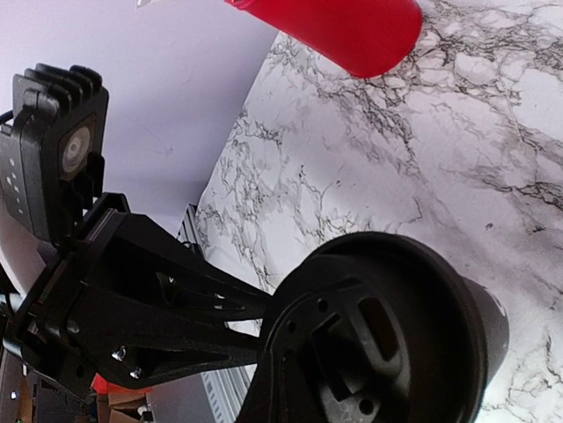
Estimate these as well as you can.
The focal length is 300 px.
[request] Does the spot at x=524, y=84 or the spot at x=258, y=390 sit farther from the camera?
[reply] The spot at x=524, y=84
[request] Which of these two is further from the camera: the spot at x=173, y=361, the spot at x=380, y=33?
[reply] The spot at x=380, y=33
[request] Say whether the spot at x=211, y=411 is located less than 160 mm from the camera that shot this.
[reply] Nope
